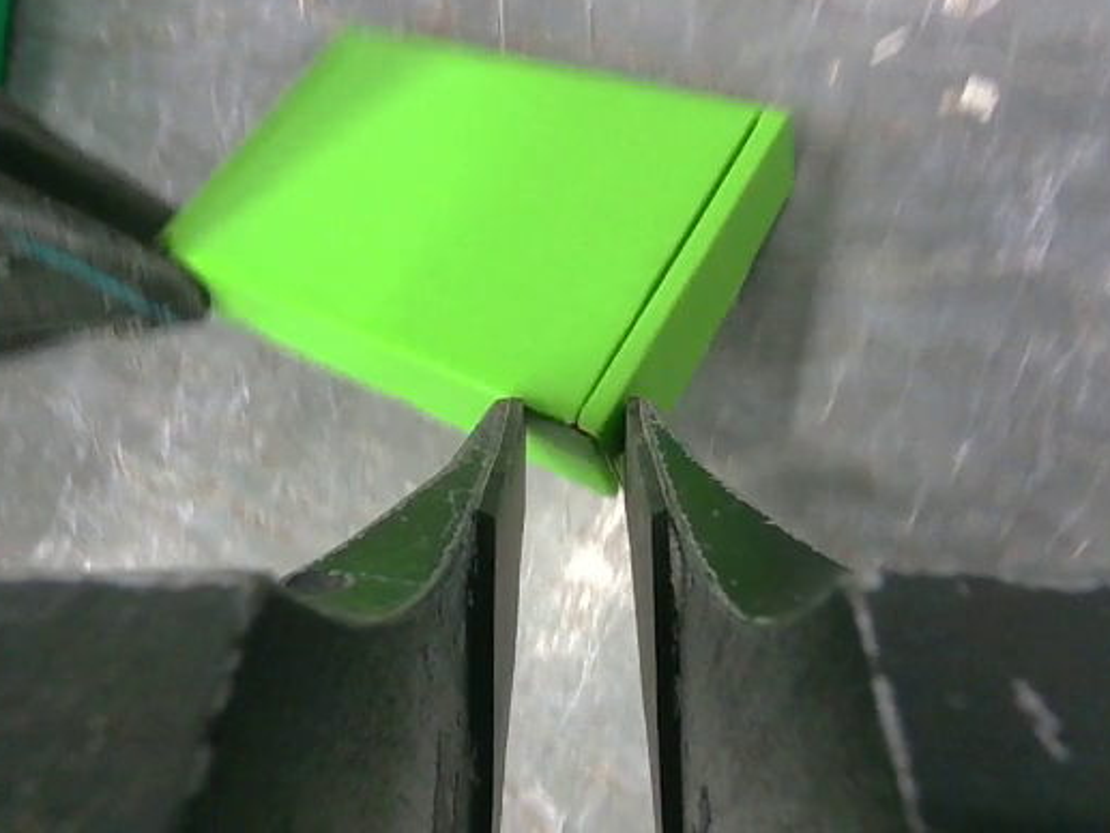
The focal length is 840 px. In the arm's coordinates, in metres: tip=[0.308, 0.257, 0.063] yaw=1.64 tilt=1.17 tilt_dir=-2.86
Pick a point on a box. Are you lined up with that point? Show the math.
Box: pixel (460, 211)
Where the gripper would land, going straight down: (571, 421)
Offset right in the image ≈ -0.029 m
Offset up in the image ≈ 0.046 m
Image right, in the arm's axes = (cos(yaw), sin(yaw)) = (cos(1.64), sin(1.64)) = (-0.069, 0.998)
Image up, in the arm's axes = (-sin(yaw), cos(yaw)) = (-0.998, -0.069)
Move = offset right × image right + offset up × image up = -0.029 × (-0.069, 0.998) + 0.046 × (-0.998, -0.069) = (-0.044, -0.032) m
Goal = tip + move = (0.308, 0.257) + (-0.044, -0.032) = (0.264, 0.225) m
Length of the move = √((-0.044)² + (-0.032)²) = 0.054 m
Lined up (within 0.02 m)? 0.054 ≥ 0.02, so no
